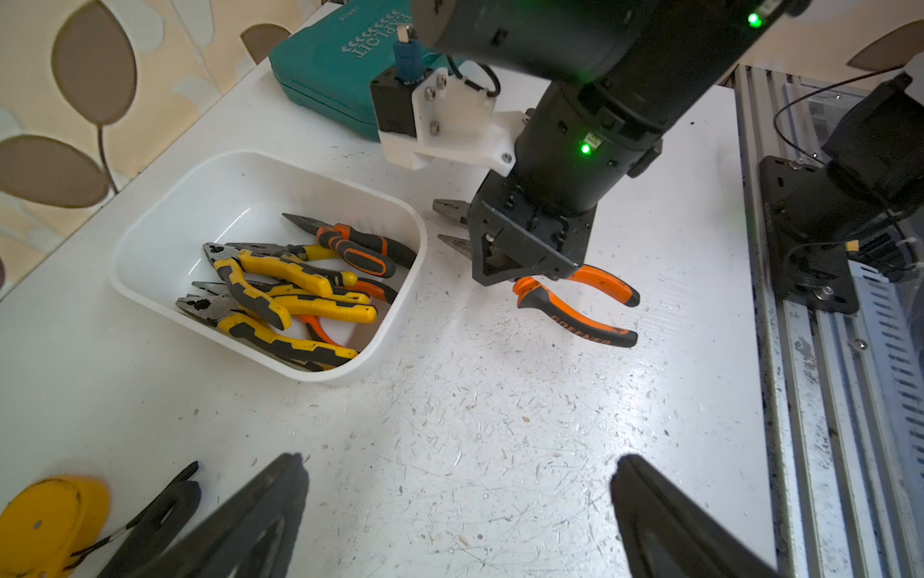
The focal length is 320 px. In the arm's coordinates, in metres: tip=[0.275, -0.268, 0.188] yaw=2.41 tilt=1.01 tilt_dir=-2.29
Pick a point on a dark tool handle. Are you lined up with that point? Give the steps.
Dark tool handle: pixel (537, 297)
Going straight down, the gripper lands at: (463, 482)
Offset right in the picture ≈ 0.056 m
Offset up in the picture ≈ 0.112 m
Picture right, in the arm's axes = (cos(yaw), sin(yaw)) = (cos(2.41), sin(2.41)) = (-0.744, 0.668)
Picture up, in the arm's axes = (-sin(yaw), cos(yaw)) = (-0.668, -0.744)
Move = offset right × picture right + offset up × picture up = 0.056 × (-0.744, 0.668) + 0.112 × (-0.668, -0.744) = (-0.116, -0.046) m
New position = tip + move = (0.275, -0.268) + (-0.116, -0.046) = (0.159, -0.314) m
Distance to move = √((-0.116)² + (-0.046)²) = 0.125 m
Lined up (within 0.02 m)? 0.125 ≥ 0.02, so no
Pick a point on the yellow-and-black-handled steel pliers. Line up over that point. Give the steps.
Yellow-and-black-handled steel pliers: pixel (216, 309)
Going straight down, the gripper lands at: (463, 482)
Offset right in the picture ≈ -0.218 m
Offset up in the picture ≈ 0.123 m
Picture right, in the arm's axes = (cos(yaw), sin(yaw)) = (cos(2.41), sin(2.41)) = (-0.744, 0.668)
Picture up, in the arm's axes = (-sin(yaw), cos(yaw)) = (-0.668, -0.744)
Move = offset right × picture right + offset up × picture up = -0.218 × (-0.744, 0.668) + 0.123 × (-0.668, -0.744) = (0.080, -0.237) m
New position = tip + move = (0.275, -0.268) + (0.080, -0.237) = (0.355, -0.505) m
Distance to move = √(0.080² + (-0.237)²) = 0.250 m
Lined up before the move (within 0.02 m)? 0.250 ≥ 0.02, so no
